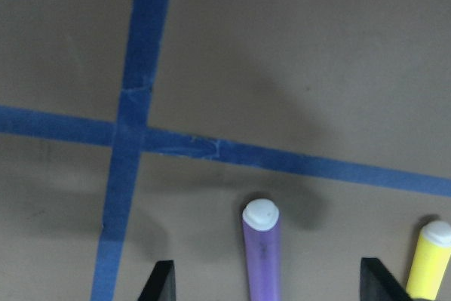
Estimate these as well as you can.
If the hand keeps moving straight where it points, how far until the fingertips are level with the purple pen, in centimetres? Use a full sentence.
Moving straight along its axis, the tool tip reaches the level of the purple pen after 1.0 cm.
